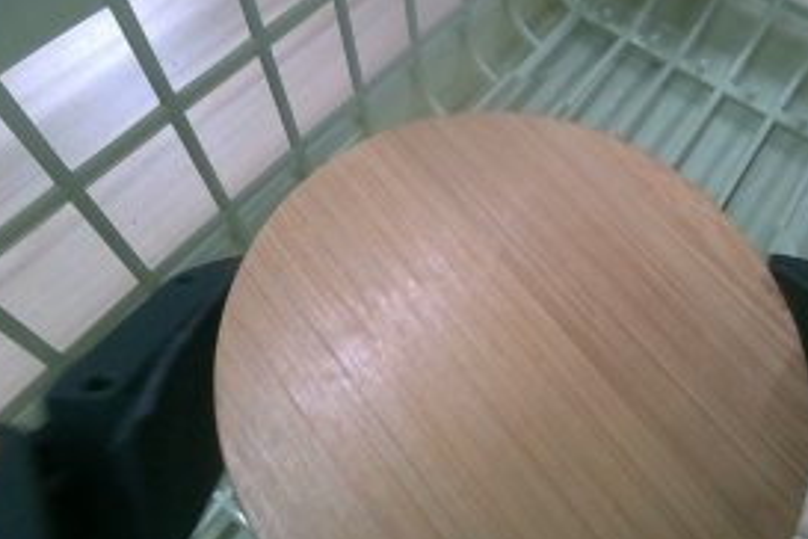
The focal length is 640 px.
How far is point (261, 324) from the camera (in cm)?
7.0
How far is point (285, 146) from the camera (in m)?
0.281
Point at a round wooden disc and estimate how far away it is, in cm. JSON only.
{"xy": [513, 389], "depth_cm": 6.7}
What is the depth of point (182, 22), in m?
0.314
